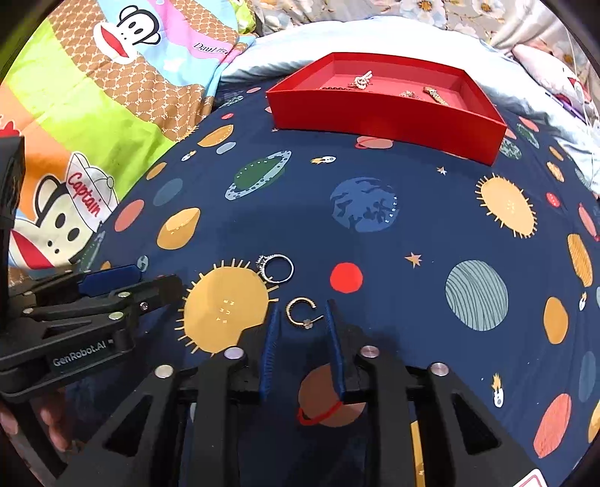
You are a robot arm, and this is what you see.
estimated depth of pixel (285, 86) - 22.4 centimeters
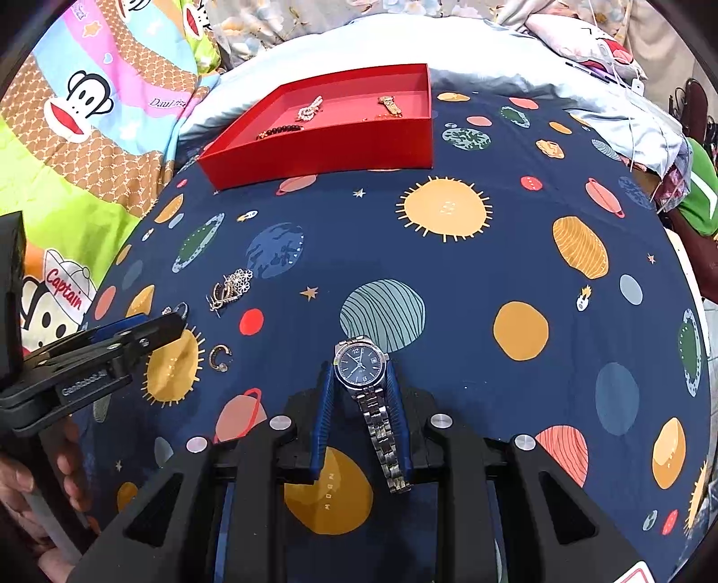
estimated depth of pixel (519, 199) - 18.2 centimeters
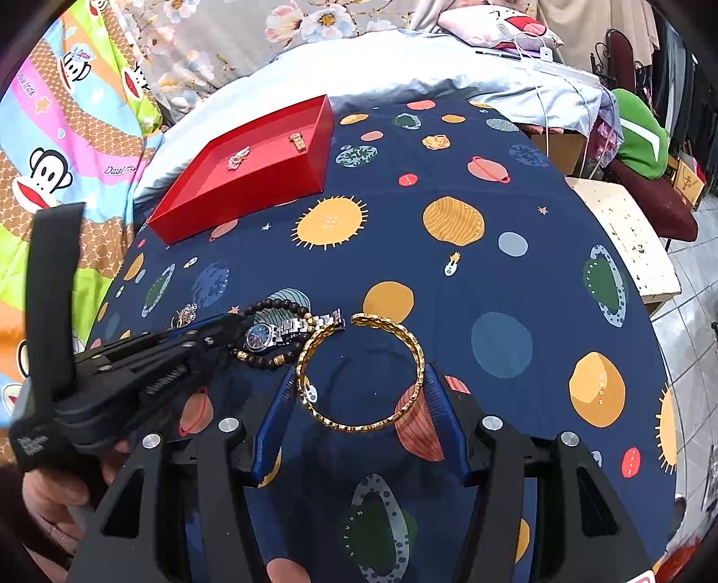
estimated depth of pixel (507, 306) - 16.2 centimeters
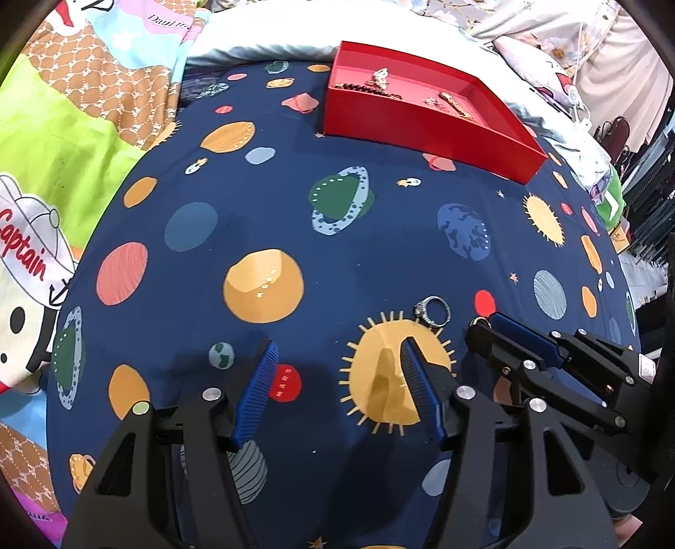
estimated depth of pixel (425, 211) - 18.7 centimeters
